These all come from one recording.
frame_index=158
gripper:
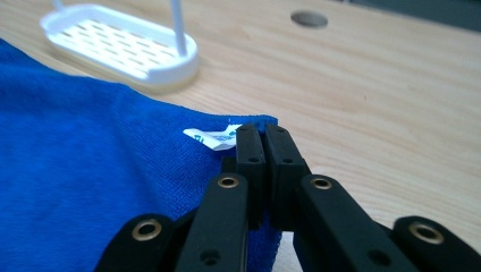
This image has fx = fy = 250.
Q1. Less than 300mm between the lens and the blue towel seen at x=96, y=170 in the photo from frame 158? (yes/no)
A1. Yes.

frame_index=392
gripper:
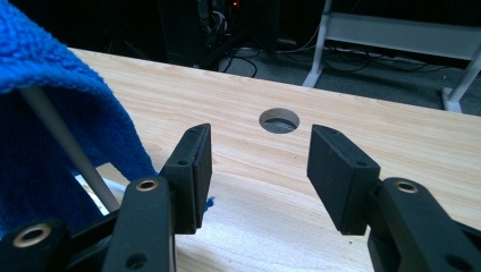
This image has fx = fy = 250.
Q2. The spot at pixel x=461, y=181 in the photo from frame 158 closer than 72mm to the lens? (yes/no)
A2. No.

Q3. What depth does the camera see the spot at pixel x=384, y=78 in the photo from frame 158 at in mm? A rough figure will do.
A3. 245mm.

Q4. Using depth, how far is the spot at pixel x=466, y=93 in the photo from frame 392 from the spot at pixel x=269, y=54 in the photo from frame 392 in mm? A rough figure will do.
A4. 1158mm.

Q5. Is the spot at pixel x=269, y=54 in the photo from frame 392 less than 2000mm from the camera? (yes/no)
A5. Yes.

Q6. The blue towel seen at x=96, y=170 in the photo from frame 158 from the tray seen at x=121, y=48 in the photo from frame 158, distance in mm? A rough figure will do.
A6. 133mm.

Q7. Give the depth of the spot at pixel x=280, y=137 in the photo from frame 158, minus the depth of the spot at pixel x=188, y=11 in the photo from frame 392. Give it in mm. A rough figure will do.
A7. -1228mm.

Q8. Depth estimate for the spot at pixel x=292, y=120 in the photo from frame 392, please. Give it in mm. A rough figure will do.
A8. 306mm.

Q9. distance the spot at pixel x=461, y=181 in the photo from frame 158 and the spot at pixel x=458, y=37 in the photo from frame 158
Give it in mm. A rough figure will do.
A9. 241mm.

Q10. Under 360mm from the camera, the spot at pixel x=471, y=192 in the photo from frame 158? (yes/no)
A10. Yes.

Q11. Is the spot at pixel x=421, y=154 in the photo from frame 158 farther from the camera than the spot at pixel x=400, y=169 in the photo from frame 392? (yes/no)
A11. No.

